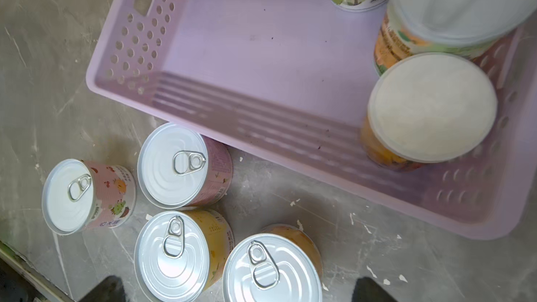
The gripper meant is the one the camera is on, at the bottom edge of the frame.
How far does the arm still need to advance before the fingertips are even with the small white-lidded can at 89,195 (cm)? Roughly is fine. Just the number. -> 15
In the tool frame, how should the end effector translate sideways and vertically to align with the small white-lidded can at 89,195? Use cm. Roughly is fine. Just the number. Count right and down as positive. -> (-15, 7)
